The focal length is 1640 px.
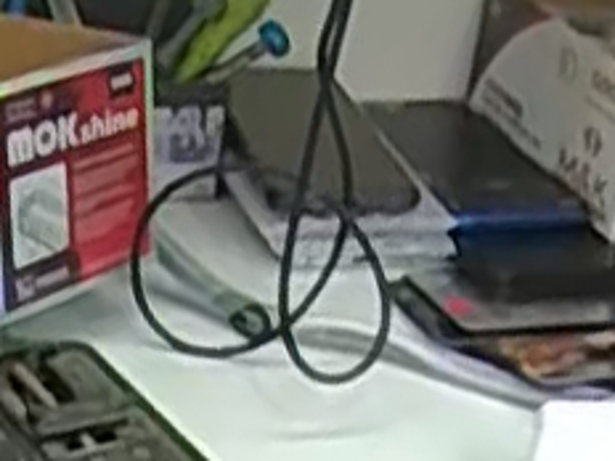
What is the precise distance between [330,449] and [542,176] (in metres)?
0.27

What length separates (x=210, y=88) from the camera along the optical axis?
2.612ft

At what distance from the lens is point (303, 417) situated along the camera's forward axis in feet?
2.11

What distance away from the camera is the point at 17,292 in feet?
2.00

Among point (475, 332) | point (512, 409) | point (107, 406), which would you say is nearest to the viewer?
point (107, 406)

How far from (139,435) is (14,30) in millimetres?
245

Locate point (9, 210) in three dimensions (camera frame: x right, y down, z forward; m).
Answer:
(-0.110, -0.007, 0.600)

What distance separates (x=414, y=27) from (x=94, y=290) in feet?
1.26

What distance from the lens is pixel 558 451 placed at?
571 mm

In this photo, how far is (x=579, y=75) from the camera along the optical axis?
0.83m

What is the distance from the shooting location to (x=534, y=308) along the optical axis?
0.74 meters

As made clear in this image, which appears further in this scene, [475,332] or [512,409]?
[475,332]

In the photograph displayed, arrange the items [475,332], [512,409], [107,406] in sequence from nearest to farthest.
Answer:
[107,406] < [512,409] < [475,332]

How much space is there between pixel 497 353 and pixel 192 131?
0.640 ft

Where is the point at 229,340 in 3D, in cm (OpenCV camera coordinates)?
(-3.2, 4.6, 67.9)

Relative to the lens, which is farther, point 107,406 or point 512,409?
point 512,409

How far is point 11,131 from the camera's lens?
59.3 cm

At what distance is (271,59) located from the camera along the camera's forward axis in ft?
2.57

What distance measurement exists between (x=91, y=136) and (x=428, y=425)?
17.3cm

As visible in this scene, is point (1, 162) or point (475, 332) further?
point (475, 332)

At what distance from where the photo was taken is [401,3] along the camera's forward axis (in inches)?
37.79

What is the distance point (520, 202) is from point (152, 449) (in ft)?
1.10

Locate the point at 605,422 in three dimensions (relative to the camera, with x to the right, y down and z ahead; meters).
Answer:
(0.105, 0.068, 0.586)
